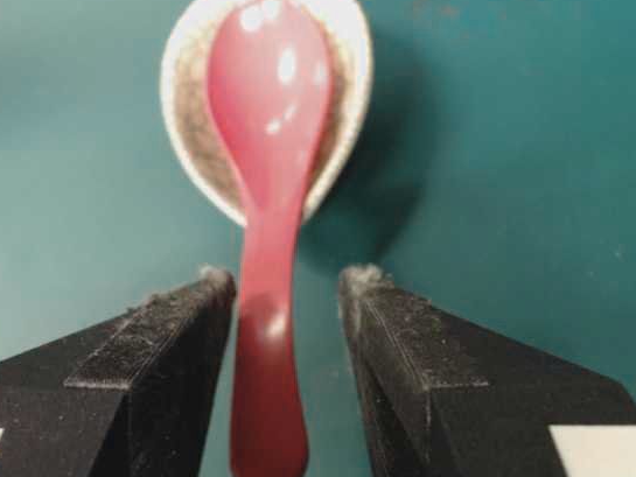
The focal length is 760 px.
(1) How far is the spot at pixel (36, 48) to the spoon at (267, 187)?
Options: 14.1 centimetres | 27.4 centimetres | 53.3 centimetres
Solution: 14.1 centimetres
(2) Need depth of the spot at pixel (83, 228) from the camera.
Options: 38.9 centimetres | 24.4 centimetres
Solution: 24.4 centimetres
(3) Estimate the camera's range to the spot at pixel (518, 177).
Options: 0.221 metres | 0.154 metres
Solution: 0.221 metres
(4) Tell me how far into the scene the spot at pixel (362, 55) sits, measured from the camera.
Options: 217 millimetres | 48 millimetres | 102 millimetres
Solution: 217 millimetres
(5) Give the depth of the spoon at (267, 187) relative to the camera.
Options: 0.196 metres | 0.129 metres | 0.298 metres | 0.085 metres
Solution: 0.196 metres
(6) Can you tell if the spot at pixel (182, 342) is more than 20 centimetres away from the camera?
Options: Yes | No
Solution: No
